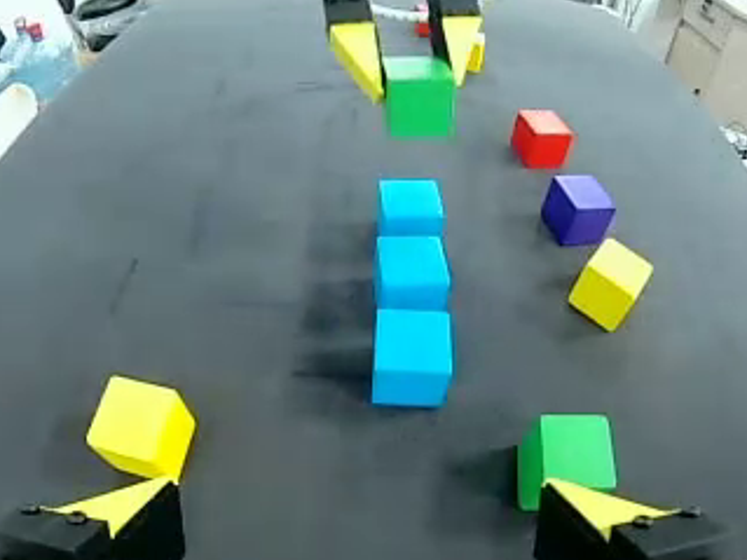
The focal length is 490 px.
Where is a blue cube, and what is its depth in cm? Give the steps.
Location: (415, 352)
Opposite edges: (412, 310), (412, 406)
Size in pixels = 406 - 310 = 96 px
True size ≈ 4.0 cm
Depth = focal length · true size / size in pixels = 490 · 4.0 / 96 = 20.4 cm
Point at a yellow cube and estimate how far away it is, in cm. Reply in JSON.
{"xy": [612, 277], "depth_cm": 22.1}
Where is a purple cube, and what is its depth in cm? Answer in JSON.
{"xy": [577, 207], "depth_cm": 25.2}
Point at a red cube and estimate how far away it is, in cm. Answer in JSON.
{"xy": [539, 137], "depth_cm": 30.4}
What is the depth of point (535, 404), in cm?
21.3
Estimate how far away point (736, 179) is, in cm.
34.5
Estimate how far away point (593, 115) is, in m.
0.382
